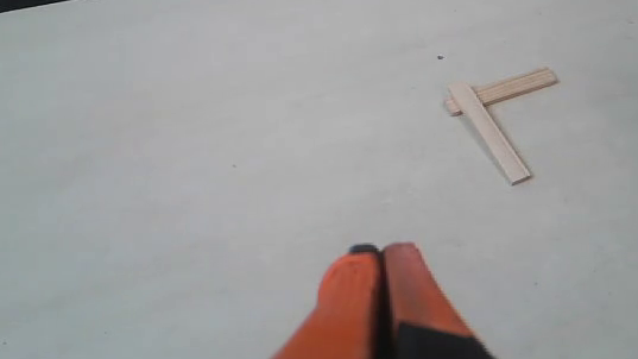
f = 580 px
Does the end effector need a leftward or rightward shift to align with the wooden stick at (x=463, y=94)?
Hmm, right.

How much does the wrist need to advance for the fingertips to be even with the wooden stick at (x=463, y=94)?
Estimated 0.414 m.

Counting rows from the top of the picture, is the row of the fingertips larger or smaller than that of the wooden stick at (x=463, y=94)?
The row number is larger for the fingertips.

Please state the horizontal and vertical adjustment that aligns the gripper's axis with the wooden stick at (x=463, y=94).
The gripper should go 0.077 m right and 0.086 m down.

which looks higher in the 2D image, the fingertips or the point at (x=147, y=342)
In the 2D image, the fingertips appear higher than the point at (x=147, y=342).

